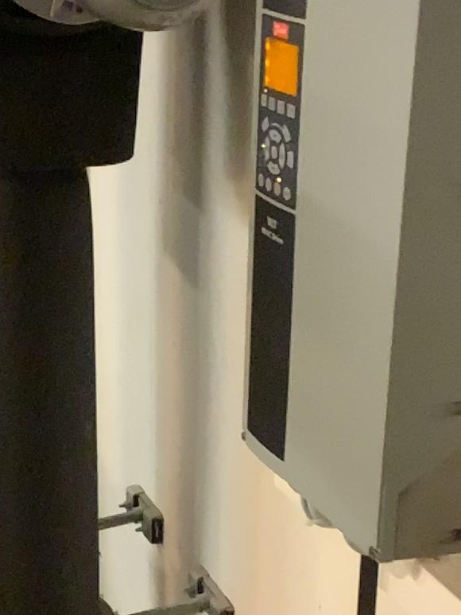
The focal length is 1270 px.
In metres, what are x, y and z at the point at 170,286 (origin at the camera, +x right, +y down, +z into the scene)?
(-0.09, -0.03, 1.89)

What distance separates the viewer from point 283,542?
154 centimetres

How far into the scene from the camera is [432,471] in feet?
2.87

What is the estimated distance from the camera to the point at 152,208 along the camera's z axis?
187 centimetres

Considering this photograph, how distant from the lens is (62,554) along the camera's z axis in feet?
5.46

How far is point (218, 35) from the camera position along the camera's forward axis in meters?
1.62

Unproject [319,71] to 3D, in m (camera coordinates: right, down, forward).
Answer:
(0.06, -0.16, 0.87)

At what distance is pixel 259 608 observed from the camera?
5.54 ft

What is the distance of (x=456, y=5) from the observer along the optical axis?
77cm

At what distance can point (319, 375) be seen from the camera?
925mm

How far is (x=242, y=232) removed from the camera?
1604 millimetres
